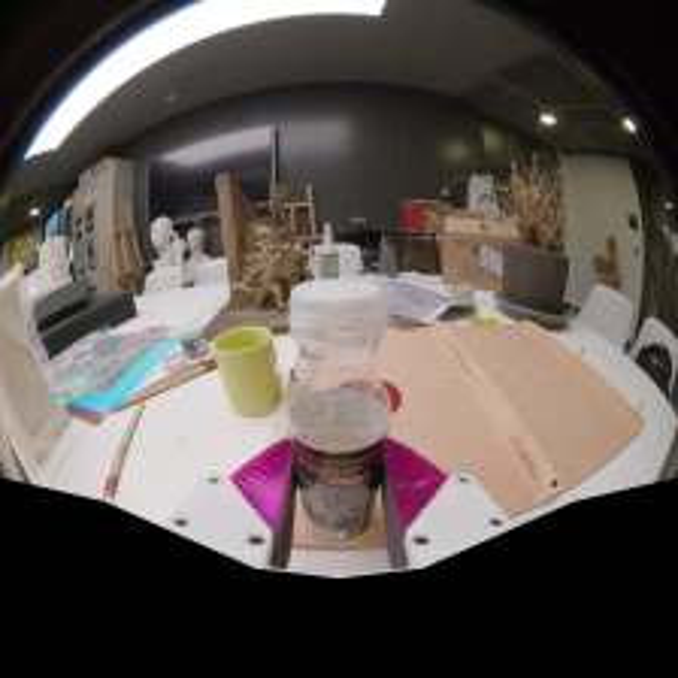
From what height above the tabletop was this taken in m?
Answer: 0.218
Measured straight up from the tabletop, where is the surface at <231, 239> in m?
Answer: 0.210
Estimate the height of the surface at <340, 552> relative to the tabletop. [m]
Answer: 0.000
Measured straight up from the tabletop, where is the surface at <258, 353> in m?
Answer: 0.086
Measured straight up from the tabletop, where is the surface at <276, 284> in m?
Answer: 0.094
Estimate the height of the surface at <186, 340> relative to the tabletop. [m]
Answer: 0.040
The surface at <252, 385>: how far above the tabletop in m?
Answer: 0.047
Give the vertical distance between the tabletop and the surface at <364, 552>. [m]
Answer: 0.000
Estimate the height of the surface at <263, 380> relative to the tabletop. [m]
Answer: 0.050
